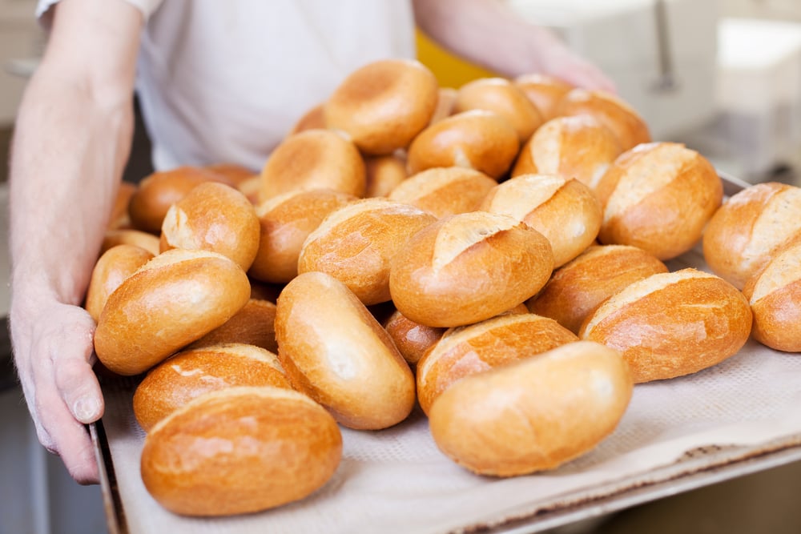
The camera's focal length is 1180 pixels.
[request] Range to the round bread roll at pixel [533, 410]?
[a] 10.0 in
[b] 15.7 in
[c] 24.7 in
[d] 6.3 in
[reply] c
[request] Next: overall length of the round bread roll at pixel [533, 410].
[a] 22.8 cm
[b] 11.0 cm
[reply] b
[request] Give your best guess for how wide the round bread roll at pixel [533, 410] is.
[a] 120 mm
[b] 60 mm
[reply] b
